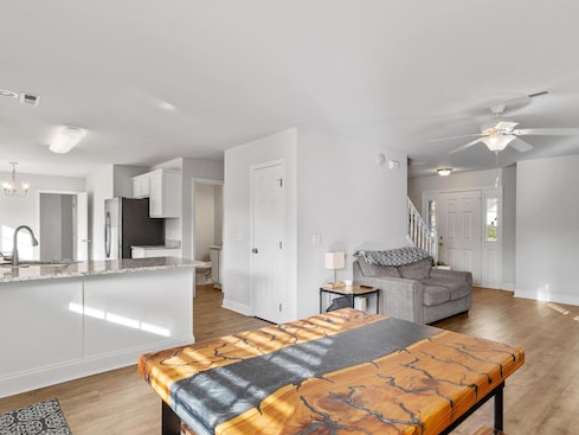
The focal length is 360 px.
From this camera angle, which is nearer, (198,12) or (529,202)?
(198,12)

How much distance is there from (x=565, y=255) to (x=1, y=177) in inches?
423

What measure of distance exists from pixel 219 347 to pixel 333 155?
3.61 metres

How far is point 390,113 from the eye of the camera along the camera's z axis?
372cm

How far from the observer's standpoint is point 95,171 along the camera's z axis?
759cm

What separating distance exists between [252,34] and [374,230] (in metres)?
3.64

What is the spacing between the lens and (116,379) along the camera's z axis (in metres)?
2.92

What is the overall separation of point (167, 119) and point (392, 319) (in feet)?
10.5

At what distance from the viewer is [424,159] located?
619cm

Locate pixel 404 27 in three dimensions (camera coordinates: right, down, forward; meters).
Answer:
(0.66, -1.09, 2.11)

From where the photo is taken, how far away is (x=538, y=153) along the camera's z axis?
569 centimetres

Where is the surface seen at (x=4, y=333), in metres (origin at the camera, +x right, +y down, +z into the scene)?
(-2.11, 0.86, 2.66)

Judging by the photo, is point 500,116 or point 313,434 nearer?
point 313,434

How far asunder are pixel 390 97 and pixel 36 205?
796 cm

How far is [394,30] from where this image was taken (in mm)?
2132

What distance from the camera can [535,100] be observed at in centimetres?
325

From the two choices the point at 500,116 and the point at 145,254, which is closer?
the point at 500,116

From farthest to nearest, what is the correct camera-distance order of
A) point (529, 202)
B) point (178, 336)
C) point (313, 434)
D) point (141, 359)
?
point (529, 202) → point (178, 336) → point (141, 359) → point (313, 434)

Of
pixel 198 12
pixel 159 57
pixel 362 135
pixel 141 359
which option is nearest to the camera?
pixel 141 359

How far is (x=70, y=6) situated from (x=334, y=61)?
1587mm

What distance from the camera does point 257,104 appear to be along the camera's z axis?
343 cm

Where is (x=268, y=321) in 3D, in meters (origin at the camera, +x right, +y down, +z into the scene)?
(-0.28, 1.34, 4.62)

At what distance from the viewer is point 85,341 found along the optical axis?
302 centimetres
